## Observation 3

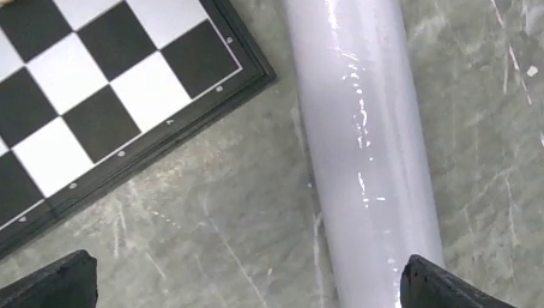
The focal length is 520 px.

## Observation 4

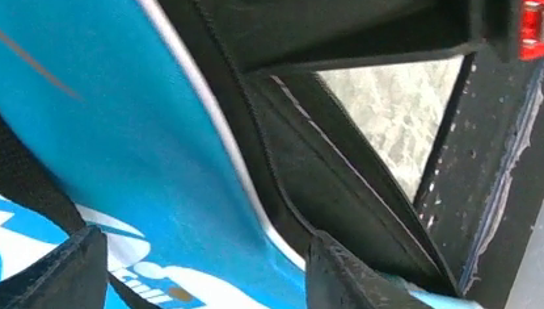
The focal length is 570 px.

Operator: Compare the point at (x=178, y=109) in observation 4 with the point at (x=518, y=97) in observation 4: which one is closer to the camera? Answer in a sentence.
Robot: Of the point at (x=178, y=109) in observation 4 and the point at (x=518, y=97) in observation 4, the one in front from the camera's view is the point at (x=178, y=109) in observation 4.
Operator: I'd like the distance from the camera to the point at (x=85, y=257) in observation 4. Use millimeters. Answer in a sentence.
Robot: As far as I can tell, the point at (x=85, y=257) in observation 4 is 123 mm from the camera.
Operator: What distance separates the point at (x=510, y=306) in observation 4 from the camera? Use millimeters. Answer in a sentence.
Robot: The range from the camera to the point at (x=510, y=306) in observation 4 is 453 mm.
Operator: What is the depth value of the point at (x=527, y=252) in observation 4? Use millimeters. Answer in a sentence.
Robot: The distance from the camera to the point at (x=527, y=252) in observation 4 is 449 mm.
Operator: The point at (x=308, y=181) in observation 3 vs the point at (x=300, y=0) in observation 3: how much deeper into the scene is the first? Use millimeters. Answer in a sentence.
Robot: The point at (x=308, y=181) in observation 3 is farther from the camera than the point at (x=300, y=0) in observation 3 by 49 mm.
